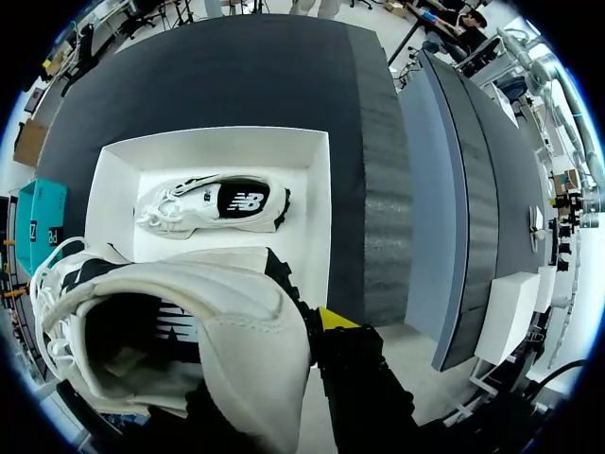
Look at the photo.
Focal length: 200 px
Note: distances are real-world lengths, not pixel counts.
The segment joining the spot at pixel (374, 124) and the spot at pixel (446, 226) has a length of 0.407m.
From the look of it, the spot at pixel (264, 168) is 0.356m from the camera.
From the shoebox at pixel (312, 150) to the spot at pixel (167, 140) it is 0.221m.
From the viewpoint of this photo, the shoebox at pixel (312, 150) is 0.283m away.
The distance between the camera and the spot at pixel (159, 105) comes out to 0.332m.
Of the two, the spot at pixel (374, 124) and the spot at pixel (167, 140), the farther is the spot at pixel (374, 124).
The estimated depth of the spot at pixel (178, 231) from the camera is 0.307m.
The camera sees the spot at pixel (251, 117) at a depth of 0.362m.
